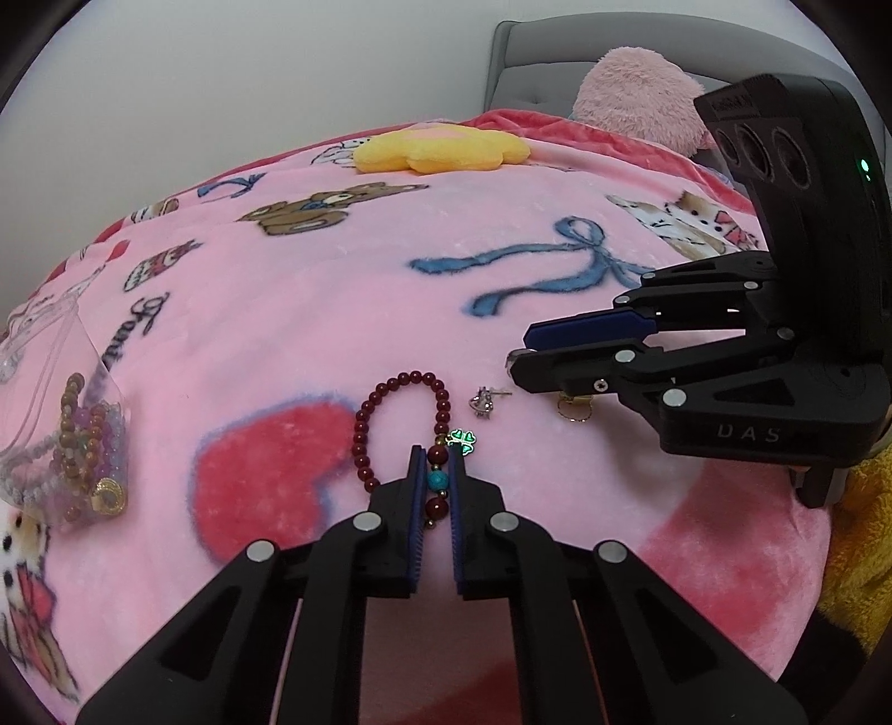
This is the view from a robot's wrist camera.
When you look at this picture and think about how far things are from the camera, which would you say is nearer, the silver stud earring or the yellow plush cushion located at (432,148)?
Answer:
silver stud earring
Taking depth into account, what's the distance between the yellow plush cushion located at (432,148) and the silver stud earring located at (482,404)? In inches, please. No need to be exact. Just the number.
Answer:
19
